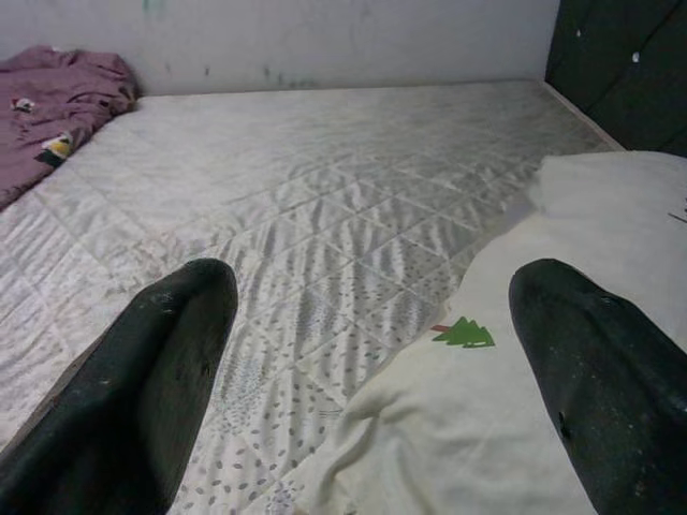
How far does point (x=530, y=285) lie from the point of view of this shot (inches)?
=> 4 in.
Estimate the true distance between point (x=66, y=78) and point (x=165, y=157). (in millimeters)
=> 516 mm.
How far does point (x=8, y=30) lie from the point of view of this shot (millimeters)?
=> 1272 mm.
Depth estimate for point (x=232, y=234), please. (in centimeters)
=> 74 cm.
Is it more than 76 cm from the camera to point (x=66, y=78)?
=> Yes.
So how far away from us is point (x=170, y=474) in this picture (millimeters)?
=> 72 mm.
